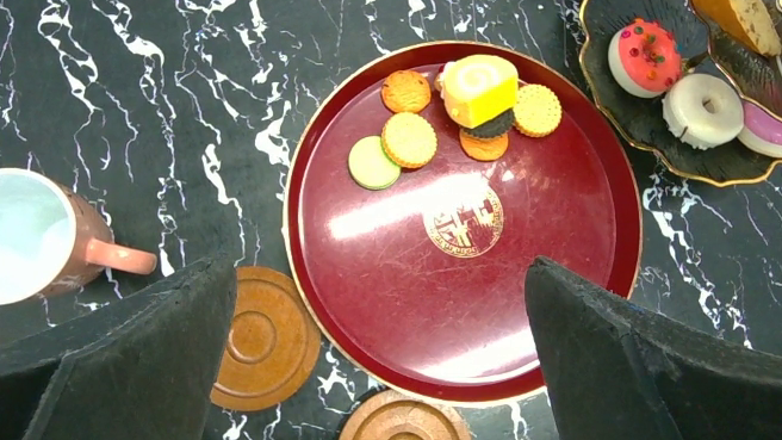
1. When the yellow cake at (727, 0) is spotted after the round yellow biscuit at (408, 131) during a straight side-to-side glance across the photo, toward which side, right or left, is the glance moving?
right
2. Making a two-panel strip of the yellow cake and the round yellow biscuit arranged as they are in the photo, which panel goes on the left, the yellow cake or the round yellow biscuit?
the round yellow biscuit
3. If objects in the photo were listed from top to bottom, which of the yellow cake or the round yellow biscuit would come earlier?
the yellow cake
